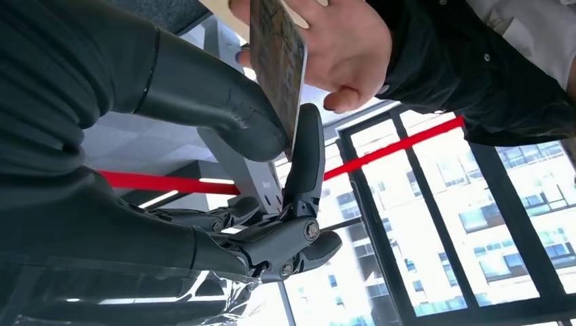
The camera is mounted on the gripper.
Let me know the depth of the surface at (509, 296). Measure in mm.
Somewhere near 2695 mm.

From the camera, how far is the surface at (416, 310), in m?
3.005 m.

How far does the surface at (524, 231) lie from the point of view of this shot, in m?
Close to 2.668 m.

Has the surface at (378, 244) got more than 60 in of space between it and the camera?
yes

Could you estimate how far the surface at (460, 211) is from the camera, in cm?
It's 296.5 cm away.

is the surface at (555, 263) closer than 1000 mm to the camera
no

